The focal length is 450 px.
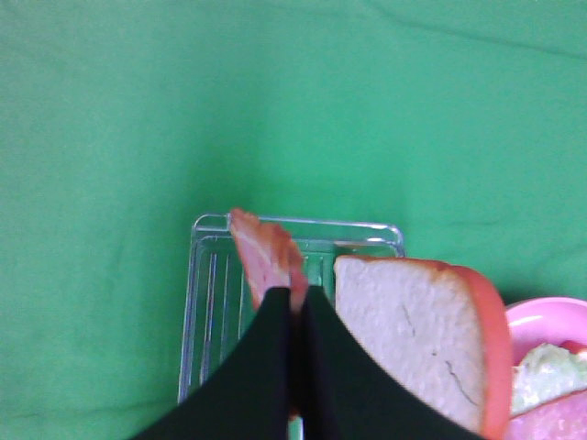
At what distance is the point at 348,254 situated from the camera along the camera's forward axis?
320mm

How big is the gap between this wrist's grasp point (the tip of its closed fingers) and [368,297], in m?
0.17

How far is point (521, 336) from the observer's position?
0.36m

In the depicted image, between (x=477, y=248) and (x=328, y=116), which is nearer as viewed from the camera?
(x=328, y=116)

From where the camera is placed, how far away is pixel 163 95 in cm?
30.6

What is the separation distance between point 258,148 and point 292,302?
0.740ft

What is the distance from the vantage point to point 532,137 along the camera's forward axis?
39.2 centimetres

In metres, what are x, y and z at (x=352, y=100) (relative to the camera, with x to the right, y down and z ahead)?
(0.047, -0.076, 0.347)

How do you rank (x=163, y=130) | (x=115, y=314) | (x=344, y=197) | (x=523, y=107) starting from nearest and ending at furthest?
(x=115, y=314) → (x=163, y=130) → (x=344, y=197) → (x=523, y=107)

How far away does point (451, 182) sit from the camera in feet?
1.19

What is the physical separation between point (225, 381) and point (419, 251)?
294 mm

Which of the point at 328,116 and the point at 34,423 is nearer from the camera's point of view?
the point at 34,423

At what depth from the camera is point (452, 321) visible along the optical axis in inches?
8.49

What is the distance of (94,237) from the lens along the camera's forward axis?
0.28 m

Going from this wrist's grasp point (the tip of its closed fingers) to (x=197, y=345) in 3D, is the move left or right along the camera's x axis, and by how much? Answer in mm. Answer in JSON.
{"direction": "left", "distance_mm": 61}

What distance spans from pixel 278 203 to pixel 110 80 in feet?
0.45

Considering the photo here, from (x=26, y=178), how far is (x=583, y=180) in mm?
437

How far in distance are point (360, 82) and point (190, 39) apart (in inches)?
5.13

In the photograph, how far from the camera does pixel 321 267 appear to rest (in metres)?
0.32

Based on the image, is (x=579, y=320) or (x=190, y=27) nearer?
(x=190, y=27)

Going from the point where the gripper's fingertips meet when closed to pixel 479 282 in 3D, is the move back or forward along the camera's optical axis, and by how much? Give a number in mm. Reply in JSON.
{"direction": "forward", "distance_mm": 92}

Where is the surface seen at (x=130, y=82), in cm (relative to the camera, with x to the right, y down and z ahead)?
(-10.6, -7.8, 30.1)

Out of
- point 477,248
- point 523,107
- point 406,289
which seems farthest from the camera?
point 523,107

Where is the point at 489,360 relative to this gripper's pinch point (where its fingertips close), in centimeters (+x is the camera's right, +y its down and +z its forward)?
(8.6, 3.8, 7.8)

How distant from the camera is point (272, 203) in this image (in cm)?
32.0

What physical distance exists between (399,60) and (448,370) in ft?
0.80

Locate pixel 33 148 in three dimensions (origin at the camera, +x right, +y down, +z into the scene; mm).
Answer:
(-158, -31, 280)
